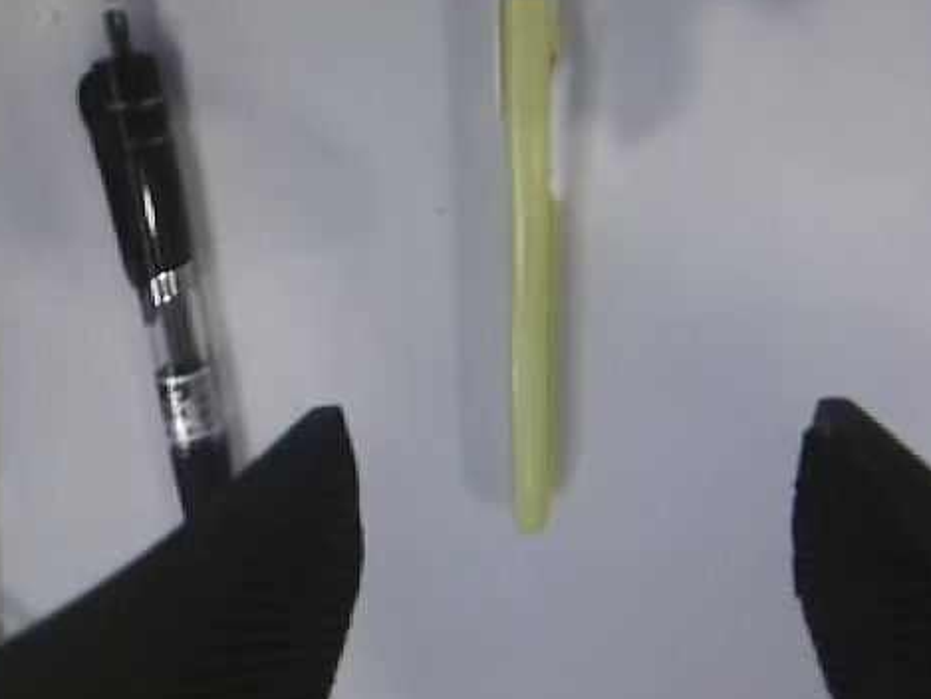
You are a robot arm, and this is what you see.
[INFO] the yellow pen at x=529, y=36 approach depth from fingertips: 0.073 m
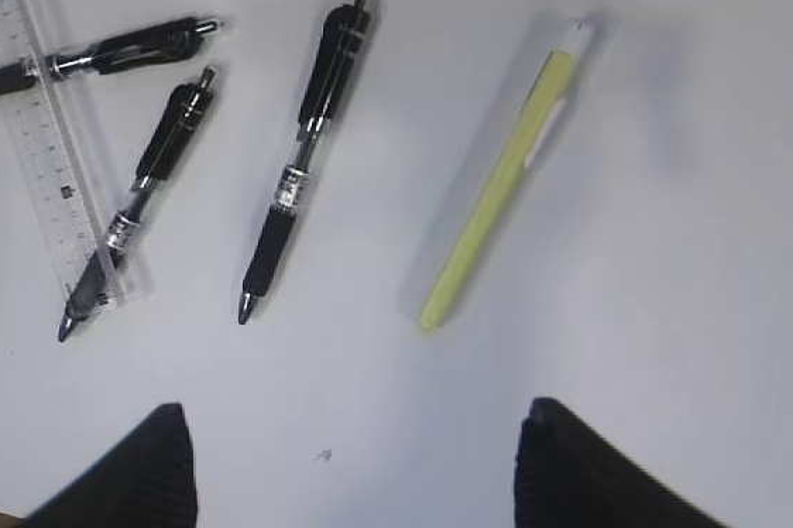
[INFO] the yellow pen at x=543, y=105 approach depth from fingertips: 0.149 m
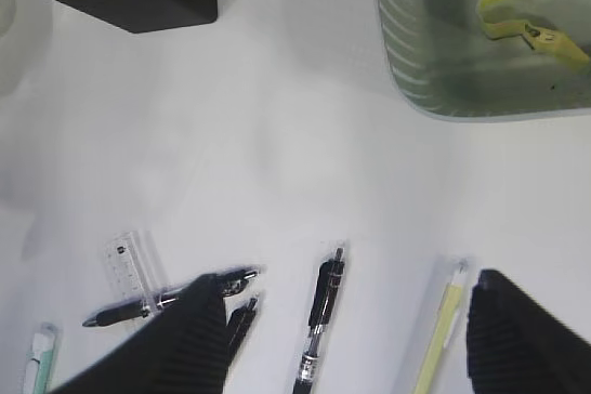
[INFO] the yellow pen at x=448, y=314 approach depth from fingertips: 0.166 m
